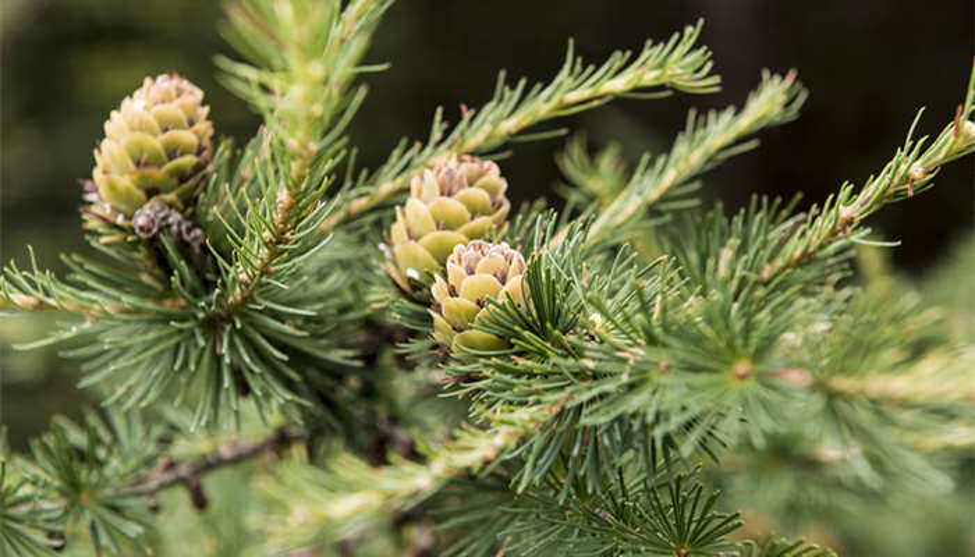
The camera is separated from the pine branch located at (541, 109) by 19.1 cm.
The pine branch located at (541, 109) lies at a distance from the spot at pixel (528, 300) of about 5.2 cm.
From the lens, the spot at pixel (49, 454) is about 19.9 cm away.
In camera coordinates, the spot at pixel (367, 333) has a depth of 21.0 cm.
